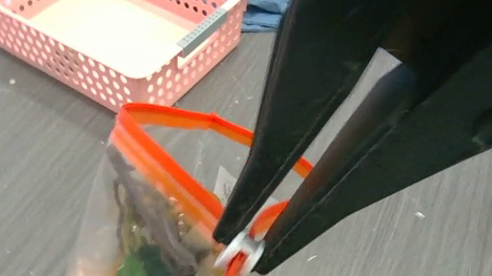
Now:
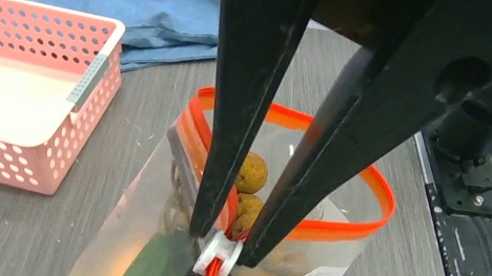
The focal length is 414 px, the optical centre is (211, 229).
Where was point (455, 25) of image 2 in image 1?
moved
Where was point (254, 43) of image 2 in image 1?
moved
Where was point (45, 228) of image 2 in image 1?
hidden
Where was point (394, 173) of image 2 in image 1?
out of view
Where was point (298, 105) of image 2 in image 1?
hidden
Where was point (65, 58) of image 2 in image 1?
[195, 9]
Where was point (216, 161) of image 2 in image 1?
moved
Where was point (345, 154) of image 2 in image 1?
moved
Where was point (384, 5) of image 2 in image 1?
moved
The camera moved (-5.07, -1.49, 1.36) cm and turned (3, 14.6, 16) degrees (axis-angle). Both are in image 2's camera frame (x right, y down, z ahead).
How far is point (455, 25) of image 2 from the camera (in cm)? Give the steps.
Match in image 1: it moved, so can't triangulate
Depth by eye: about 6.7 cm
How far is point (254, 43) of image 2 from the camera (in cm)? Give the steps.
Match in image 1: it moved, so can't triangulate
Depth by eye: about 8.3 cm
